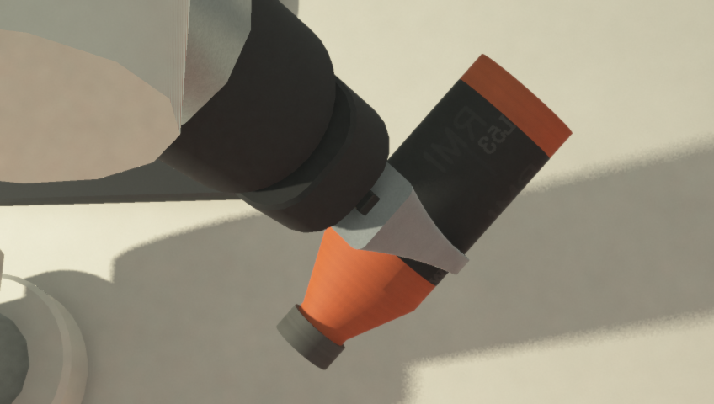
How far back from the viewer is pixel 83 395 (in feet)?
3.159

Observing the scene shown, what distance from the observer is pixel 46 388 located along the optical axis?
936 millimetres

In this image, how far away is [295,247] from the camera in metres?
0.971

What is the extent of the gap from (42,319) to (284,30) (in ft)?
1.756

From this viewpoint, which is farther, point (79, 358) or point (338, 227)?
point (79, 358)

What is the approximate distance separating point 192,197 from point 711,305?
0.348 metres

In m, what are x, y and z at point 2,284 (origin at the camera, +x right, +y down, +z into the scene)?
(-0.234, 0.055, 0.969)

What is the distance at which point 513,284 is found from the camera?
92.9 centimetres

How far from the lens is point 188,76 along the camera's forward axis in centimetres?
41.8

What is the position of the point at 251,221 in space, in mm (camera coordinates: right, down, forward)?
(-71, 13, 984)

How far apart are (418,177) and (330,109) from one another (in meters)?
0.142

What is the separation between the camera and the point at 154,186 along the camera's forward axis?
99.6cm

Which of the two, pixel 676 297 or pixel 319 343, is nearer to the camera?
pixel 319 343

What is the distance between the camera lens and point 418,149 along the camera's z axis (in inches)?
25.15

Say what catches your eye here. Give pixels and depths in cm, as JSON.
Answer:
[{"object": "bottle", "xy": [455, 190], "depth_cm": 63.0}]

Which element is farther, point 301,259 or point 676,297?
point 301,259

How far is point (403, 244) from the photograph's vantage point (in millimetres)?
557

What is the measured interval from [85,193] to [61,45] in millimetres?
685
